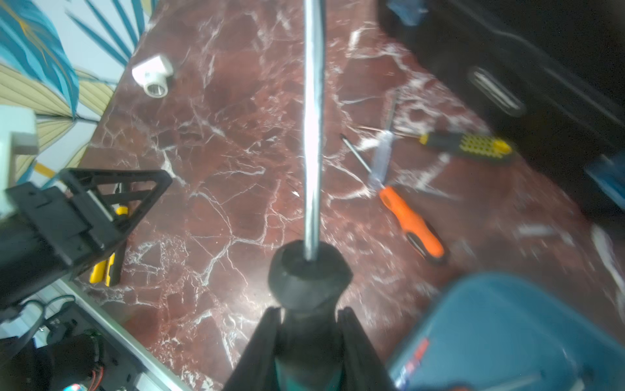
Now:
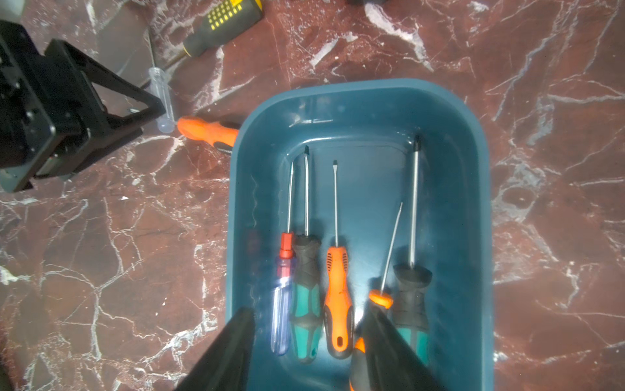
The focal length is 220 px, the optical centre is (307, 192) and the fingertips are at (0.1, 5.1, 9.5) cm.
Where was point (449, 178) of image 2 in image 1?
out of view
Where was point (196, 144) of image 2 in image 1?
[380, 206]
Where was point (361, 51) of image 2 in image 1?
[570, 258]
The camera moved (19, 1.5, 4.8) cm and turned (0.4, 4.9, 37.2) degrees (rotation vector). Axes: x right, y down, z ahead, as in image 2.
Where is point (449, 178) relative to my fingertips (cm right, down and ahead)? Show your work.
Match in image 1: out of view, so can't triangulate
Depth ≈ 16.3 cm
Right of the camera = (x − centre x) × depth ÷ focal length = (449 − 307) × 16.3 ÷ 220 = 10.5 cm
Down from the camera = (y − centre y) × depth ÷ focal length = (178 − 192) × 16.3 ÷ 220 = -1.0 cm
Offset = (right, down, depth) − fingertips = (10.5, -1.0, 16.3) − (0.1, 5.1, 9.5) = (10.4, -6.1, 6.8) cm
Would the fingertips close on that exact spot? no
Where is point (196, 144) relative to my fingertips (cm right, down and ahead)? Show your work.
Match in image 1: (380, 206)
Lens distortion: small
With the camera's turn undone = (380, 206) rotated by (-0.4, -4.9, -37.2) degrees = (355, 167)
Parallax in x = 355 − 196 = 159 px
Pixels from centre = 355 − 307 = 48 px
Depth = (focal length × move right − pixels from centre × move ahead) ÷ parallax = (220 × 19 − 48 × 4.8) ÷ 159 = (4180 − 230.4) ÷ 159 = 3949.6 ÷ 159 = 24.8 cm
Right of the camera ≈ -12.5 cm
Down from the camera ≈ -5.1 cm
Offset = (right, down, depth) − fingertips = (-12.5, -5.1, 24.8) − (0.1, 5.1, 9.5) = (-12.6, -10.2, 15.3) cm
Would the fingertips close on that exact spot? no
